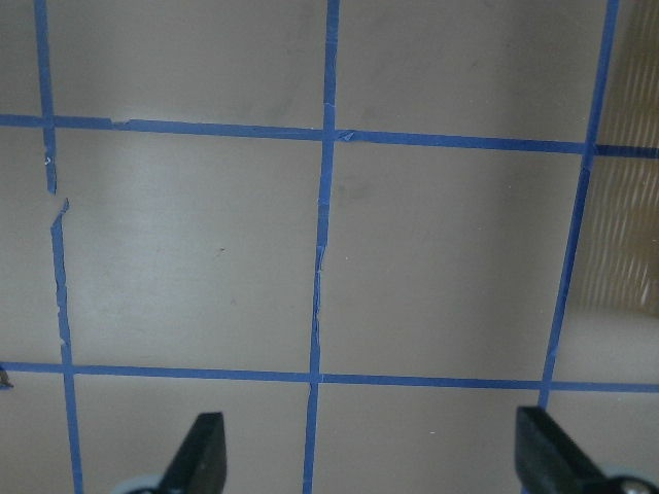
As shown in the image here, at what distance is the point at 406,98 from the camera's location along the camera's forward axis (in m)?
0.42

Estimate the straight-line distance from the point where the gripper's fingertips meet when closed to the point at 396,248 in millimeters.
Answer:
302

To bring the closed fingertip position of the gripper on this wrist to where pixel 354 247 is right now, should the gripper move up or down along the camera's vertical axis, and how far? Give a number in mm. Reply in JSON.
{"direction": "up", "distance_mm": 57}

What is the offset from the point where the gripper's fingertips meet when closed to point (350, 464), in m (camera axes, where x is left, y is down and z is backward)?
(-0.005, 0.177, -0.350)

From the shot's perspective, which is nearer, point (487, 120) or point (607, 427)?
point (487, 120)

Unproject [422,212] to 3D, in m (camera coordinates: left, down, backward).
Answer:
(-0.081, -0.029, -0.445)

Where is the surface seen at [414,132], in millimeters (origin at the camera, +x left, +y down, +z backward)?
(-71, -100, -427)

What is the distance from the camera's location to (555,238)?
0.45m

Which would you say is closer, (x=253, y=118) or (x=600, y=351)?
(x=253, y=118)

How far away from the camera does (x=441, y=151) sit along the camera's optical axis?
432 mm

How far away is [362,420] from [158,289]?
247 mm

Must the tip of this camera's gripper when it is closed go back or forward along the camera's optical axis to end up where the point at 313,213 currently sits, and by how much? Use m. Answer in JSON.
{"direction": "forward", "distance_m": 0.283}

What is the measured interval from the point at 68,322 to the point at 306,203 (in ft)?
0.86

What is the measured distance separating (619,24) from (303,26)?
0.896 ft

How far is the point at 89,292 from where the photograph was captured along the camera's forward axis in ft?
1.50

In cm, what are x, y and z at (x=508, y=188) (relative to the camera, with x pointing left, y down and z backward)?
(-16.0, -5.1, -44.2)

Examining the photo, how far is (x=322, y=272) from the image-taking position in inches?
17.98

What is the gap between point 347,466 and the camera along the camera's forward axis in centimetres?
51.1

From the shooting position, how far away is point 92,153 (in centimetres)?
42.5

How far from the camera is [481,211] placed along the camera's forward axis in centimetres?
44.6

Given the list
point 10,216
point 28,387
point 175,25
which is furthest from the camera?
point 28,387

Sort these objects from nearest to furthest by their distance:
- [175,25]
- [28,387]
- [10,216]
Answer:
[175,25] < [10,216] < [28,387]

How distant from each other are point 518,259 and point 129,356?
0.39 metres

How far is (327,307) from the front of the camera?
46.5 cm

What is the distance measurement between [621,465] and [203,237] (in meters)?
0.51

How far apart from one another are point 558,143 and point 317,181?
0.22 meters

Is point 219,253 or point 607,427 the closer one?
point 219,253
